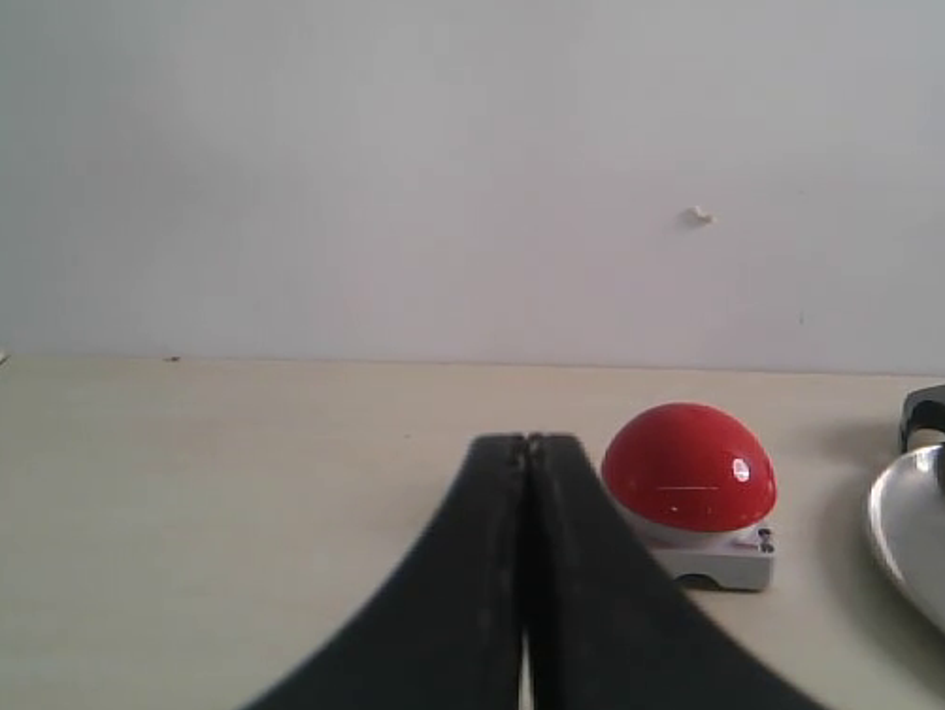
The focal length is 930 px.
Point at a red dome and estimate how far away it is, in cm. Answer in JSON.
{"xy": [685, 465], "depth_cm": 45.1}
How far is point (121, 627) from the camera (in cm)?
42.5
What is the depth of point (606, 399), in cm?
64.8
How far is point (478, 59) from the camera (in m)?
0.585
